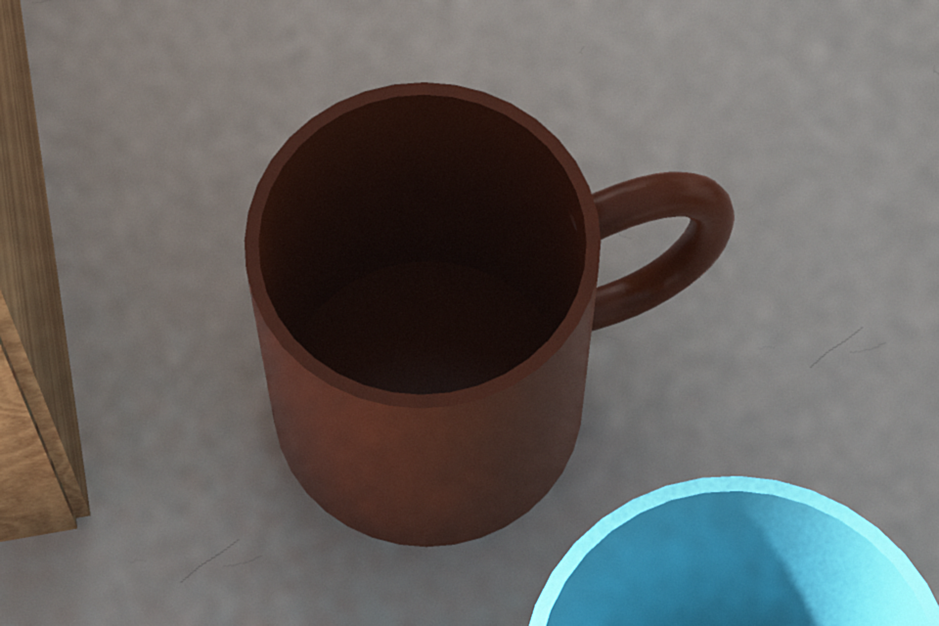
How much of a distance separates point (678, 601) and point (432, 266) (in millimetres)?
129

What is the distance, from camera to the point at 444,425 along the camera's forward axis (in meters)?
0.572

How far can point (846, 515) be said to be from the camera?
531mm

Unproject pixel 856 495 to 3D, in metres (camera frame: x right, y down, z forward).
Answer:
(0.092, 0.043, 0.653)

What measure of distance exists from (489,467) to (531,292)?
70 millimetres

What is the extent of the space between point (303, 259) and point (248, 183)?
0.057 m

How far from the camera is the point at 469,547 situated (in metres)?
0.648

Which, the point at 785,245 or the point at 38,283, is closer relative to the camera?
the point at 38,283

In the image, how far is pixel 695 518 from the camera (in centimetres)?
54.3

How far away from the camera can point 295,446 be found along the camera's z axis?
2.056 feet

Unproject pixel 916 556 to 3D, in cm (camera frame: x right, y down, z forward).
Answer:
(10.6, 5.7, 64.8)

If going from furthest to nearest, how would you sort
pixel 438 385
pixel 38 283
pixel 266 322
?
1. pixel 438 385
2. pixel 38 283
3. pixel 266 322

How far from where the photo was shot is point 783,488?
53.3 cm

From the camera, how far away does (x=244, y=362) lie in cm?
66.6

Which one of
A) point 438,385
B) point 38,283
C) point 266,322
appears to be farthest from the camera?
point 438,385

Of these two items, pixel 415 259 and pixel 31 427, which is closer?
pixel 31 427

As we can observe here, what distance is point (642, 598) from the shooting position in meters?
0.570

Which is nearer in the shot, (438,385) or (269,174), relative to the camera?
(269,174)

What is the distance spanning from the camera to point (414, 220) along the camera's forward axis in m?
0.649

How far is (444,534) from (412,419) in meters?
0.079

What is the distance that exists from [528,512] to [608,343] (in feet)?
0.156

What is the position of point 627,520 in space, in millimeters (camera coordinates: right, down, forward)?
(31, 40, 530)

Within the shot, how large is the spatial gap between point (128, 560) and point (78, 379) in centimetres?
4.8
